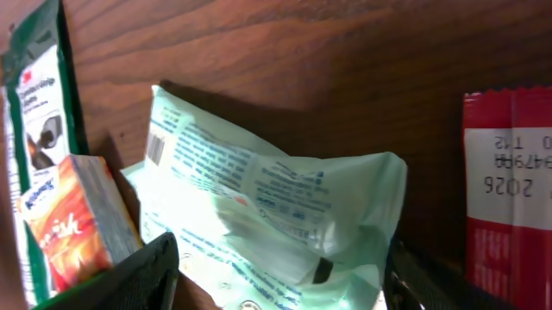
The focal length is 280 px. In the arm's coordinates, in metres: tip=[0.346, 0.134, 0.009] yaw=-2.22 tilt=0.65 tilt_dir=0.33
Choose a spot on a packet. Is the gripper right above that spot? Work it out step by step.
Packet: at (260, 198)
Where the gripper would land: (282, 249)
Offset right in the picture ≈ -0.010 m
Offset up in the picture ≈ 0.017 m
Picture right, in the arm's axes = (cos(yaw), sin(yaw)) = (cos(-2.22), sin(-2.22)) = (-0.605, -0.797)
Picture up, in the arm's axes = (-sin(yaw), cos(yaw)) = (0.797, -0.605)
Move = offset right × picture right + offset up × picture up = -0.010 × (-0.605, -0.797) + 0.017 × (0.797, -0.605) = (0.020, -0.002) m
New position = tip + move = (0.346, 0.134) + (0.020, -0.002) = (0.366, 0.132) m
Length of the move = √(0.020² + (-0.002)²) = 0.02010 m
Lined up (within 0.02 m)? 0.02010 ≥ 0.02, so no
